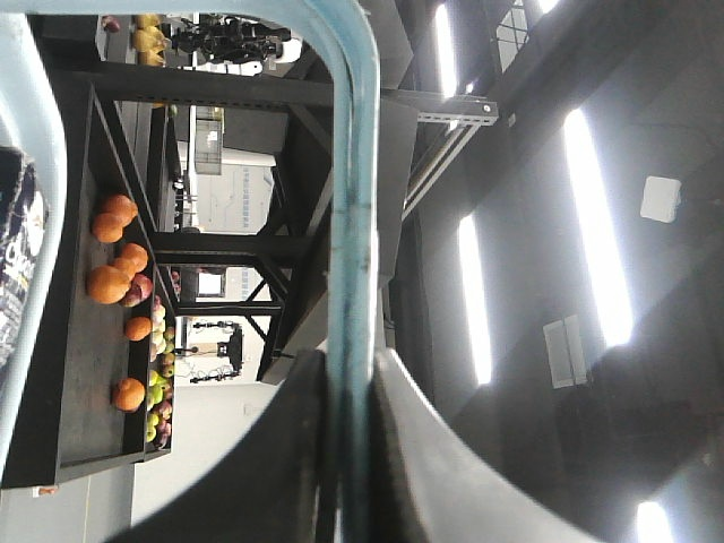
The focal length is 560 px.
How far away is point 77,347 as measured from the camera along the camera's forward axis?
4.078 ft

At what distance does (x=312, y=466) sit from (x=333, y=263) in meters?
0.037

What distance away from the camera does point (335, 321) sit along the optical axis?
0.332 feet

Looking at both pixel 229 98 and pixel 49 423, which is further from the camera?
pixel 229 98

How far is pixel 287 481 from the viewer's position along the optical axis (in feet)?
0.230

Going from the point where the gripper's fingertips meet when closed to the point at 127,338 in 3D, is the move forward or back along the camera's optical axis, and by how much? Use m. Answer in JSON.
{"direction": "forward", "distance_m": 1.762}

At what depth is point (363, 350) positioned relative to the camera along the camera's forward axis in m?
0.107

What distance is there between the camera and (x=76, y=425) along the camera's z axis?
49.56 inches

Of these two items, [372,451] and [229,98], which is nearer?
[372,451]

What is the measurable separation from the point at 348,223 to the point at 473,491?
0.048 meters

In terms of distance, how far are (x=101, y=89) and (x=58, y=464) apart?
0.698 m

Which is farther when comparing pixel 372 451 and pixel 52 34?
pixel 52 34

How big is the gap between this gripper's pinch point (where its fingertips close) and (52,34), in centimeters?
121.7

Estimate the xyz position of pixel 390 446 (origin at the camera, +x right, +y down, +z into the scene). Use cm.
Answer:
(0.6, 2.9, 8.1)

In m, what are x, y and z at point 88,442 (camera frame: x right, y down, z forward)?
(-0.635, 0.480, 1.385)

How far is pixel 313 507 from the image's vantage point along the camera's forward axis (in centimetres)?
6.2

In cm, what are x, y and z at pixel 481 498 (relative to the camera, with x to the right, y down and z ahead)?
(1.6, 2.9, 6.6)

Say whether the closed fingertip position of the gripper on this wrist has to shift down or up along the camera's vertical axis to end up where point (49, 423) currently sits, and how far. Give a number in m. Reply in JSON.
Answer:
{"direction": "down", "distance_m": 0.252}

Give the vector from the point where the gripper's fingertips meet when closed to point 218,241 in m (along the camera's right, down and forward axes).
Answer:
(-0.493, -0.052, 2.014)

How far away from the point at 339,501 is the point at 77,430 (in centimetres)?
137.0

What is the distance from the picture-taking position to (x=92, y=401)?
1414mm

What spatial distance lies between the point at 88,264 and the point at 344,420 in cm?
138.5

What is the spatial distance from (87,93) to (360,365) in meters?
1.124

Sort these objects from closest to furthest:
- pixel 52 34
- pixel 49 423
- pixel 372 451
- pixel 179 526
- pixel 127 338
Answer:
pixel 179 526, pixel 372 451, pixel 49 423, pixel 52 34, pixel 127 338

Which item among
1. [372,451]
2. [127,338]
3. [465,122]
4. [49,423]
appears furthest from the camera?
[127,338]

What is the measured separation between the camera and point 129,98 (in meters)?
1.151

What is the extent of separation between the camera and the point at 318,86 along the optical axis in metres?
1.212
